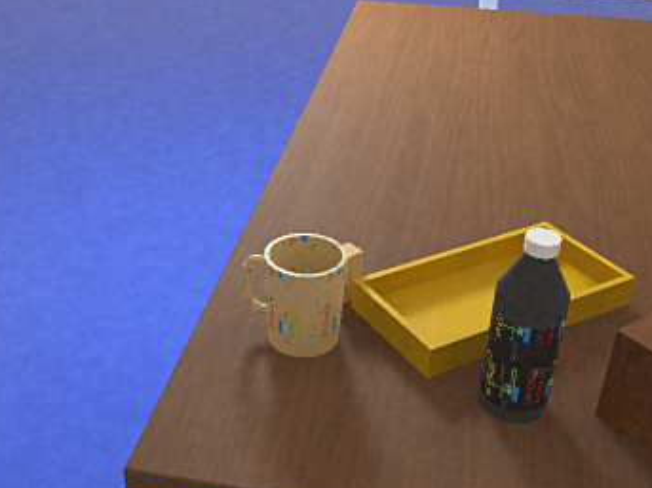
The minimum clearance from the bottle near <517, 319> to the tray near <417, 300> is 3.3 centimetres.
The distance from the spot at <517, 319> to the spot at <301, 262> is 25.3 centimetres.
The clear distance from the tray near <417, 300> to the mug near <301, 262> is 3.5 centimetres.
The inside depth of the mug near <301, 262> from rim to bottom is 9.4 centimetres.
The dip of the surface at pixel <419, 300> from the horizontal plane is 0 degrees.
